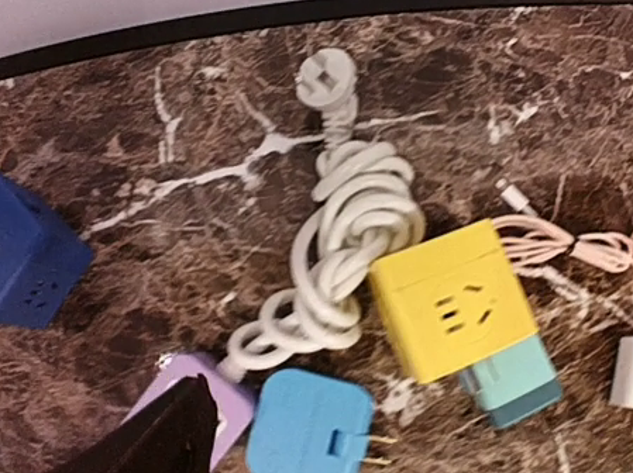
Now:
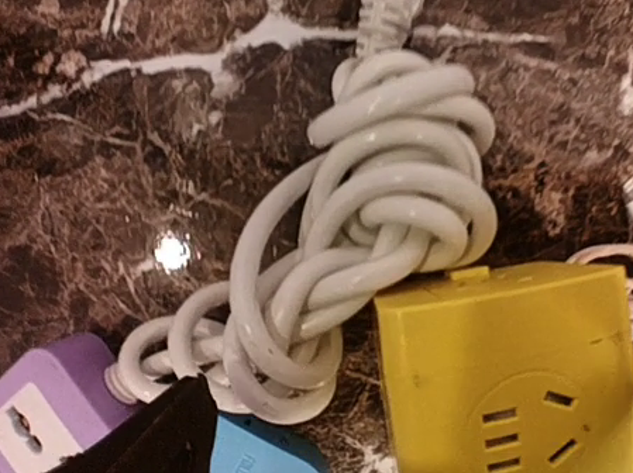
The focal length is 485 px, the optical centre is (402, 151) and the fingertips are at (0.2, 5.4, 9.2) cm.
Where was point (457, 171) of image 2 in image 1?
[395, 194]
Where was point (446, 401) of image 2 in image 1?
[414, 299]
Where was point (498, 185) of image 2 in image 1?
[424, 203]
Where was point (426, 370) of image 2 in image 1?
[400, 284]
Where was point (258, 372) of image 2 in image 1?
[321, 322]
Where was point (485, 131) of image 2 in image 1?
[408, 174]
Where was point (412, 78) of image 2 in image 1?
[361, 154]
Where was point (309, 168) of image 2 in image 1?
[317, 214]
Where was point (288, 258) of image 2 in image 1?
[317, 264]
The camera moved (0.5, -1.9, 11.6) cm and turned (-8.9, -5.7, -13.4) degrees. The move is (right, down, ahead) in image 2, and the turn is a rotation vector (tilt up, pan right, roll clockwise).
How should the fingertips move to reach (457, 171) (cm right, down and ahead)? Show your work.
In image 1: (395, 194)
Lens distortion: small
Corrected for the turn = (395, 194) rotated by (8.9, 5.7, 13.4) degrees = (442, 122)
Disparity in y = 122 - 171 = -49 px
Pixels from centre = 122 - 151 = -29 px
Depth = (focal length * move down - pixels from centre * move ahead) / disparity = (485 * (-1.9) - (-29) * 11.6) / (-49) = (-921.5 - (-336.4)) / (-49) = -585.1 / (-49) = 11.9 cm
Right of the camera = (x - centre x) * depth / focal length = (457 - 402) * 11.9 / 485 = 1.3 cm
Down from the camera = (y - centre y) * depth / focal length = (171 - 151) * 11.9 / 485 = 0.5 cm
From the fingertips = (right, down, depth) - fingertips = (1.3, 0.5, 11.9) - (0.2, 5.4, 9.2) = (1.1, -4.9, 2.7) cm
Between the fingers? no
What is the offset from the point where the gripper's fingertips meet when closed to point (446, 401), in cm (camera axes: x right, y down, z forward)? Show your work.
In image 1: (414, 299)
Lens distortion: too large to triangulate
Estimated depth ≈ 9.2 cm
Right of the camera ≈ 0.9 cm
Down from the camera ≈ 5.2 cm
From the fingertips = (right, down, depth) - fingertips = (0.9, 5.2, 9.2) - (0.2, 5.4, 9.2) = (0.7, -0.2, 0.0) cm
Between the fingers? yes
